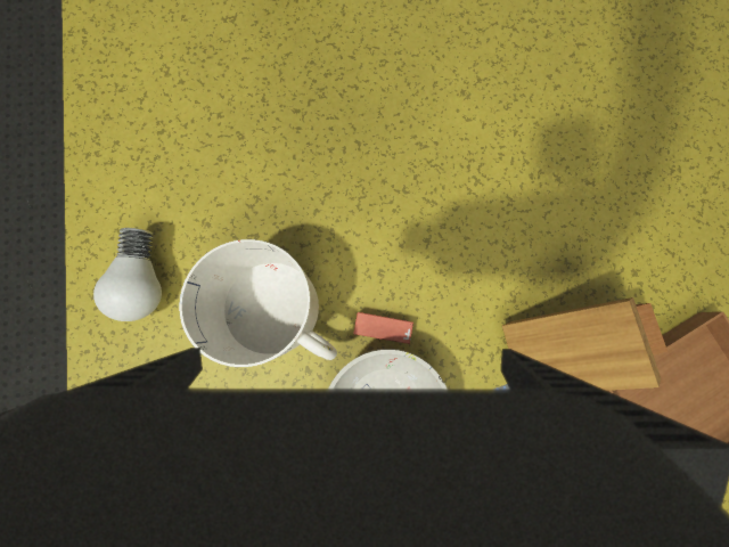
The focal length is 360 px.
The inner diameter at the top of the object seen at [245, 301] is 9.0 cm.
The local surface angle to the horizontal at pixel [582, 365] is 45 deg.
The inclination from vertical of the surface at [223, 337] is 3 deg.
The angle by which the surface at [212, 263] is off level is 88 deg.
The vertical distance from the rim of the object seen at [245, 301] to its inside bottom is 7.5 cm.
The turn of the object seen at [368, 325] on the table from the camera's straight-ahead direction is 80 deg.
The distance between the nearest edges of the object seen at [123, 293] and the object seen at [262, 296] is 4.8 cm.
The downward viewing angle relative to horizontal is 81 deg.
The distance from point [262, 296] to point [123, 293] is 10.7 cm.
